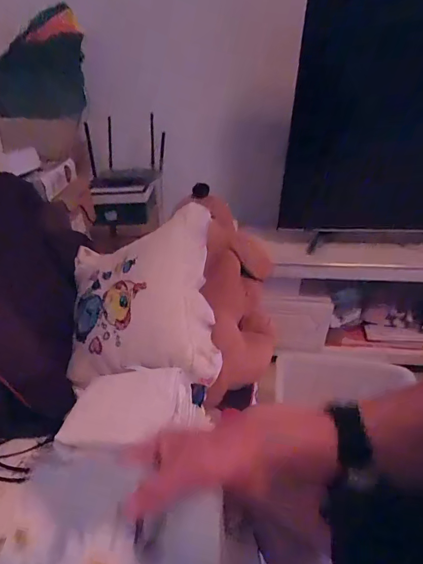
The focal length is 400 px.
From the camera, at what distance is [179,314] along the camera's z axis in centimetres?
73.0

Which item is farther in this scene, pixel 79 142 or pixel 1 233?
pixel 79 142

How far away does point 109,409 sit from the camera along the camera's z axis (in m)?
0.57

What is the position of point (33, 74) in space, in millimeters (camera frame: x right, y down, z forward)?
(-587, -662, 1339)

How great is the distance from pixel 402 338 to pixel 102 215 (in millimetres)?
1225

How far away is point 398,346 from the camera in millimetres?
1610

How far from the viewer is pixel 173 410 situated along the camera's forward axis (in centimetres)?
55.3

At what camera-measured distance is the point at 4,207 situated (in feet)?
2.73

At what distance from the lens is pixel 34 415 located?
70.7 cm

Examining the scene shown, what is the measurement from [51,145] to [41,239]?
0.75m

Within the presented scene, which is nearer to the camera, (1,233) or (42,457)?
(42,457)

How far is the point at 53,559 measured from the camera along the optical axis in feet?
0.86

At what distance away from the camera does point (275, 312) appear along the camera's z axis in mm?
1514

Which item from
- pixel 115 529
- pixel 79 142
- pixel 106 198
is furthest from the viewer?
pixel 79 142

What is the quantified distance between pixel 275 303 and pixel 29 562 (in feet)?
4.27

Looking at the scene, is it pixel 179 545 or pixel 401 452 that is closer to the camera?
pixel 179 545

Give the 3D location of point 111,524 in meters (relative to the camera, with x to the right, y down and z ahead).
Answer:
(-0.078, 0.190, 0.278)

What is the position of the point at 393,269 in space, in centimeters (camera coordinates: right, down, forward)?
(60.1, -2.6, 146.4)

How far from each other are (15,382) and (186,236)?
0.45 m

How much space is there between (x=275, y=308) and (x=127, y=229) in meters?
0.62

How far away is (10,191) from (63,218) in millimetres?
156

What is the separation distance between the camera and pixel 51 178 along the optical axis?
3.746 feet

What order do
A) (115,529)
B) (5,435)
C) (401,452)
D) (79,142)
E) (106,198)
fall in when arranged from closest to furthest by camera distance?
(115,529) < (401,452) < (5,435) < (106,198) < (79,142)
